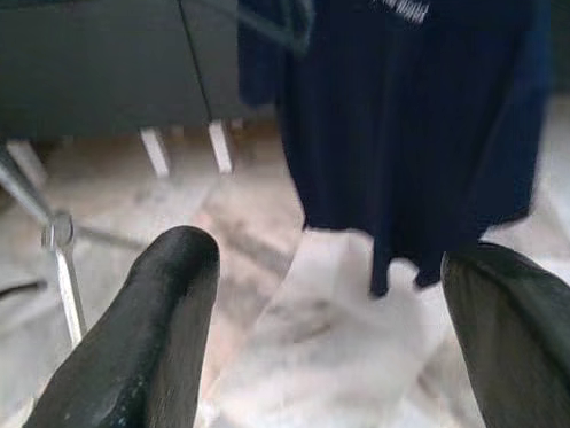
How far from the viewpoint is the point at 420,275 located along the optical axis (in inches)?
30.86

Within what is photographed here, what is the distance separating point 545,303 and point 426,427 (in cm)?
79.0

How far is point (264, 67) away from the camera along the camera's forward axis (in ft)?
2.145

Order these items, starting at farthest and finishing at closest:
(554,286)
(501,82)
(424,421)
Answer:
(424,421), (501,82), (554,286)

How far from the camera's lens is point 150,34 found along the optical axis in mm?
982

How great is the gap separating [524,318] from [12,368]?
1.091 m

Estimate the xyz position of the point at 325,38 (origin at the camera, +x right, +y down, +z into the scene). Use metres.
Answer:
(0.047, -0.207, 0.557)

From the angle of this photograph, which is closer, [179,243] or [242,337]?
[179,243]

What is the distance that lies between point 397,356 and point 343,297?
16.8cm

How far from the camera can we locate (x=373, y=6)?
0.485m

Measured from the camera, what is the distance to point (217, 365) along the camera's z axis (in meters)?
0.886

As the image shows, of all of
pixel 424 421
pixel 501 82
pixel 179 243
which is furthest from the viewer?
pixel 424 421

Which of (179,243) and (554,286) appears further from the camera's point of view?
(179,243)

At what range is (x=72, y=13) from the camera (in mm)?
955

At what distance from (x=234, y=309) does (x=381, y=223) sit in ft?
1.414

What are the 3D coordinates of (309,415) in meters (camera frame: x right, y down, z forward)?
(0.042, 0.351, 0.793)

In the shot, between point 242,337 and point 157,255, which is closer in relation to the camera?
point 157,255

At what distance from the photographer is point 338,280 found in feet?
3.267

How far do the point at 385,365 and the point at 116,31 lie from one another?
0.855 meters

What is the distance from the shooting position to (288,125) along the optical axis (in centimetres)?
72.2

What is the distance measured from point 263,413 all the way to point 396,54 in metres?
0.628

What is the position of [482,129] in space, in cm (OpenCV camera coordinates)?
(20.1, -8.6, 47.1)

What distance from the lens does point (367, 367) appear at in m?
0.843
